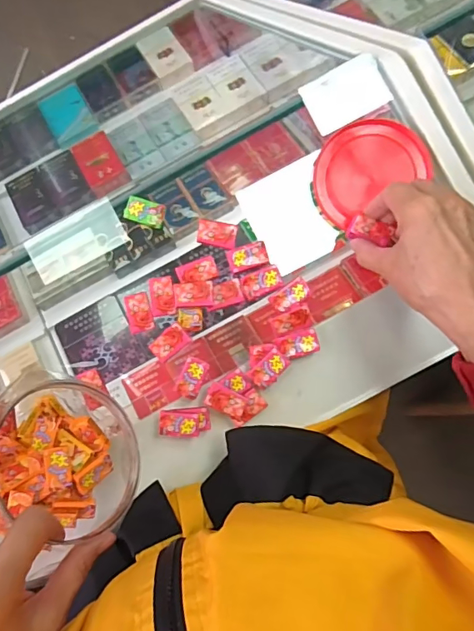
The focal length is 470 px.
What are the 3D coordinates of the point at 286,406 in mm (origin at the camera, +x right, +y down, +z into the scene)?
(43, 84, 434)

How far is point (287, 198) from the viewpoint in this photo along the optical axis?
2.082 ft

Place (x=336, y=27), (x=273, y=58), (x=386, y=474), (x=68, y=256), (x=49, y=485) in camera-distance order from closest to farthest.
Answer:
(x=49, y=485) → (x=386, y=474) → (x=336, y=27) → (x=68, y=256) → (x=273, y=58)

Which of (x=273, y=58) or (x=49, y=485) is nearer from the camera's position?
(x=49, y=485)

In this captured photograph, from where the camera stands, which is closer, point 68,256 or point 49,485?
point 49,485

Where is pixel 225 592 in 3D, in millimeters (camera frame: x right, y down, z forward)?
(-6, 121, 199)

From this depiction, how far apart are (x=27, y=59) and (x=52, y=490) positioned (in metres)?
1.35

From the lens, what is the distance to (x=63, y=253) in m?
0.61

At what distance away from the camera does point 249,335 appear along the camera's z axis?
56.5cm

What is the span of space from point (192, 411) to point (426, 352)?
21.6 cm

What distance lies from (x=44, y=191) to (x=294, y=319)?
0.43 meters

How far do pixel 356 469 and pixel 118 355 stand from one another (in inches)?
12.22

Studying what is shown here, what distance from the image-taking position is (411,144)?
45.7cm

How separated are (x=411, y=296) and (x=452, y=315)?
0.098 ft

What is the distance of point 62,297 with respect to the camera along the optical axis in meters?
0.60

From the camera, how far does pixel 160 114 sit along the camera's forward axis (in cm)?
69.0

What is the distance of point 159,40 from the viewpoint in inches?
28.63

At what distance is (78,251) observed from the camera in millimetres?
611

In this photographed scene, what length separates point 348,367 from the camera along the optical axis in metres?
0.45

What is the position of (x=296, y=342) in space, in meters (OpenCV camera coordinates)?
(0.050, 0.026, 0.434)

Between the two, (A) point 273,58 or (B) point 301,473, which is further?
(A) point 273,58

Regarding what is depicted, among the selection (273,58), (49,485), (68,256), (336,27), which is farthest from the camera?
(273,58)

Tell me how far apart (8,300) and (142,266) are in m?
0.18
